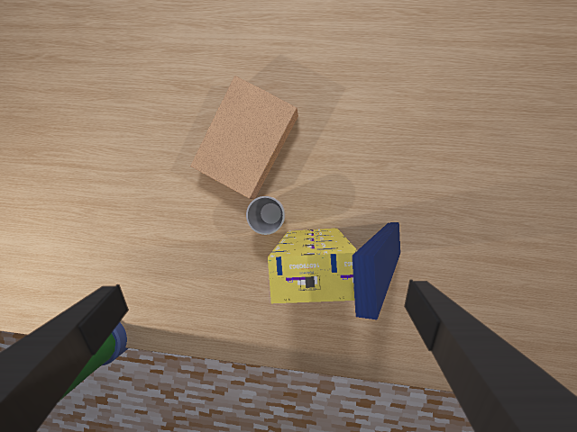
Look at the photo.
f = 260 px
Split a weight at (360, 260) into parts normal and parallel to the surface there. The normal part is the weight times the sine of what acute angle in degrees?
68°

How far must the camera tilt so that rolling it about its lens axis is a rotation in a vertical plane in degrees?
84°

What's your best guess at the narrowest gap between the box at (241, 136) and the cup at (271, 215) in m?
0.009 meters

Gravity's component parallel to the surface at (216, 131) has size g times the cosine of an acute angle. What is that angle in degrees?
90°

